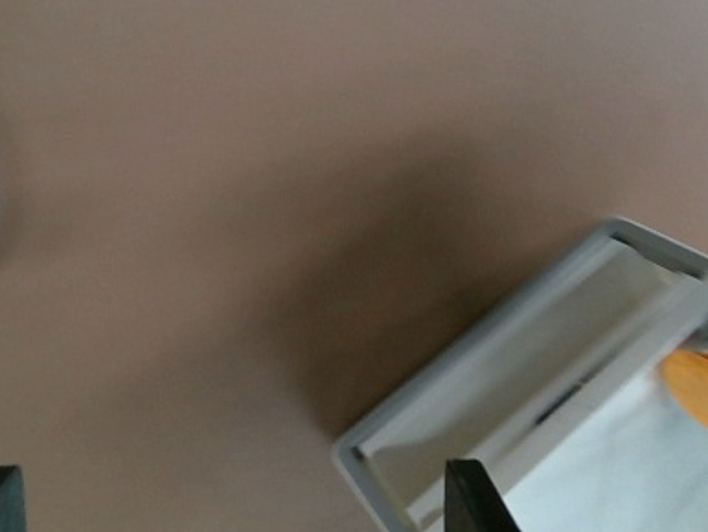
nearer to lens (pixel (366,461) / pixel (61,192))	pixel (61,192)
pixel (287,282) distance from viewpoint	45.5 cm
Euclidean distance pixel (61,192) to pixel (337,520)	35.5 cm
